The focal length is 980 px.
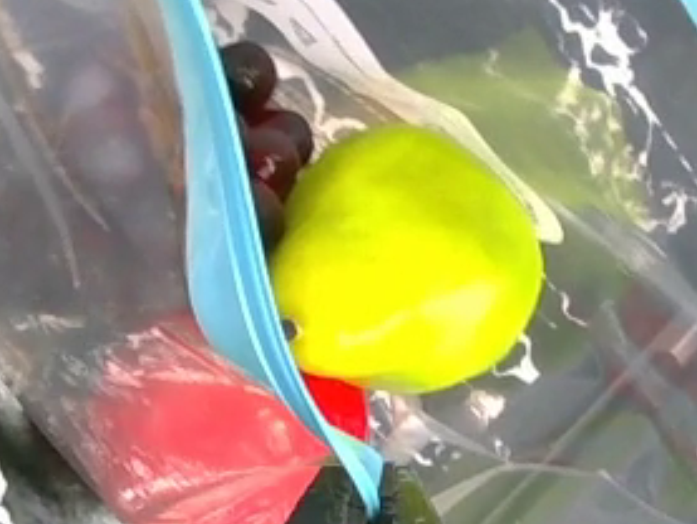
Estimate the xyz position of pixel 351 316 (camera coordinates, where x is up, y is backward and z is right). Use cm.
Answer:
(-1.3, -22.3, 0.1)

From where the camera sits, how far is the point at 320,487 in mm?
125

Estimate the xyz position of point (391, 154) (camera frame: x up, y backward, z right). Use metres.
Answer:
(0.025, -0.239, 0.010)

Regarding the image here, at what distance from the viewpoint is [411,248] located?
22.6 centimetres

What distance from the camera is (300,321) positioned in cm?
22.5

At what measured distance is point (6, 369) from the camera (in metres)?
0.334

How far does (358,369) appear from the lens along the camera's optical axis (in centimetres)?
22.8

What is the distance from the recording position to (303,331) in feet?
0.736

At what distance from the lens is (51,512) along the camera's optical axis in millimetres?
339

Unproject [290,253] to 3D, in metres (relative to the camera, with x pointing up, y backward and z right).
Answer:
(0.002, -0.232, -0.013)

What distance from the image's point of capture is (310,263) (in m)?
0.228

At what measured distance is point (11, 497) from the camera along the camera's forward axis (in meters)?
0.334
